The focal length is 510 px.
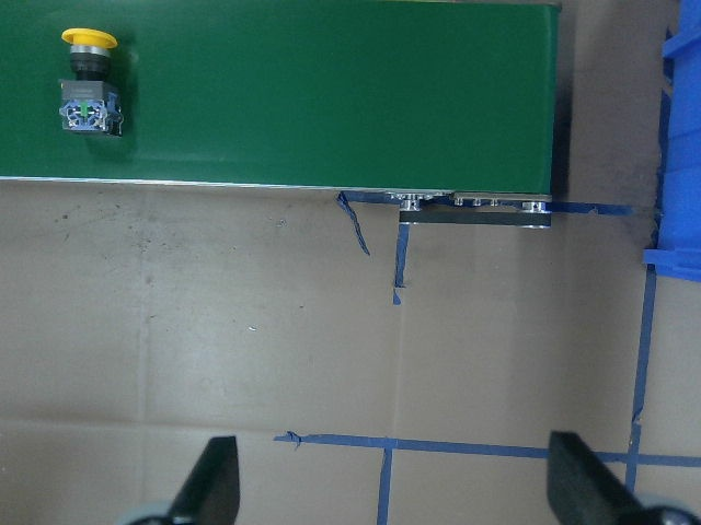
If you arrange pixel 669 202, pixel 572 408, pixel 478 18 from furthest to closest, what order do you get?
1. pixel 572 408
2. pixel 669 202
3. pixel 478 18

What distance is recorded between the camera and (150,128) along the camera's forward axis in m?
0.42

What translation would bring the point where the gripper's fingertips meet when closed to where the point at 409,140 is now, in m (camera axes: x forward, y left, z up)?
(0.255, -0.034, 0.157)

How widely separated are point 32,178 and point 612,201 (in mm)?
520

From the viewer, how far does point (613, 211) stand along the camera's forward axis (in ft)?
1.58

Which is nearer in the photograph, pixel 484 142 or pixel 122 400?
pixel 484 142

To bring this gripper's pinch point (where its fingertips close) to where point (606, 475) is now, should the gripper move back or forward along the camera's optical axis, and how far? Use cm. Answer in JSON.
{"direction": "back", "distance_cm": 4.1}

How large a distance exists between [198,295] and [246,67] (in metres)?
0.22

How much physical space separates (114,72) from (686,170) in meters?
0.49

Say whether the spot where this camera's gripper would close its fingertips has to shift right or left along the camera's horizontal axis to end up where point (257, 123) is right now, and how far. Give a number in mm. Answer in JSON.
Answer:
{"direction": "left", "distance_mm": 90}

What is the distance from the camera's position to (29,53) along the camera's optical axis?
0.43m

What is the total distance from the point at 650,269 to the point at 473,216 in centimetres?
19.6

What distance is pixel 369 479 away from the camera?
50.5 cm

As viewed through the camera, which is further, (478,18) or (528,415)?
(528,415)

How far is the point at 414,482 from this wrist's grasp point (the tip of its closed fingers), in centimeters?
38.2

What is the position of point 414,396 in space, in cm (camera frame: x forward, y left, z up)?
(49.9, -6.0, -13.1)

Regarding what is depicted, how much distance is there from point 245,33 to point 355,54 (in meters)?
0.09

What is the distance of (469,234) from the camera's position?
0.49 meters

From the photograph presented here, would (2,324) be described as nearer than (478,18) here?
No

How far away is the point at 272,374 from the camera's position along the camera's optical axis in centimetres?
50.2

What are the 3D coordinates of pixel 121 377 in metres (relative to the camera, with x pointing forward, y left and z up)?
(0.506, 0.230, -0.115)

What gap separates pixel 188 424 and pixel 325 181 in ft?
0.93

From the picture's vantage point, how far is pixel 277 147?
1.375 ft

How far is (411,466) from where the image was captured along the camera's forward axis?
0.50 metres

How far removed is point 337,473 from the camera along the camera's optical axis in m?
0.51

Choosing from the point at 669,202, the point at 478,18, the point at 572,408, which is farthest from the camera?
the point at 572,408

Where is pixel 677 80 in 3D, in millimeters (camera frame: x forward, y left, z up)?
(461, -296, 166)
